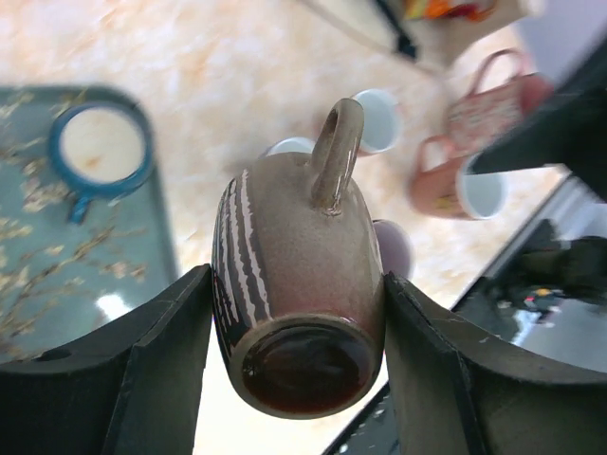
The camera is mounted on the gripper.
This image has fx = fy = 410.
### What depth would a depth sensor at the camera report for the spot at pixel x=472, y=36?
551 mm, roughly.

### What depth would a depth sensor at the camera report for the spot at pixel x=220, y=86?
452 mm, roughly.

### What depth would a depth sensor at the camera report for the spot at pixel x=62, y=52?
380 mm, roughly.

